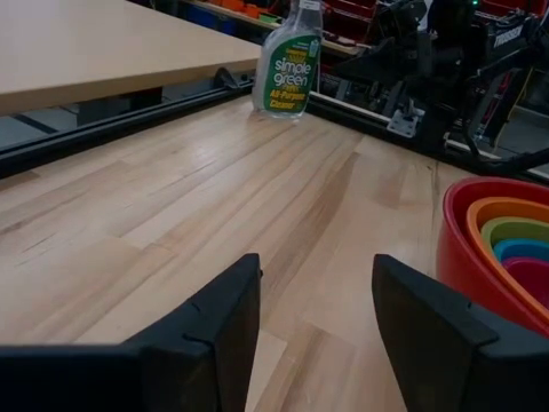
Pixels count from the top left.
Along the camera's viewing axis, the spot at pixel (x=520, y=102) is 448 centimeters out.
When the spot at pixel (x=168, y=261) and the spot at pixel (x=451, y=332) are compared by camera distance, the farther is the spot at pixel (x=168, y=261).
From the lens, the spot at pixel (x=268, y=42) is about 62 centimeters away.
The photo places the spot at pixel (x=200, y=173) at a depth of 44 centimeters.
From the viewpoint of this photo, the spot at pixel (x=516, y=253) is 30 centimeters away.
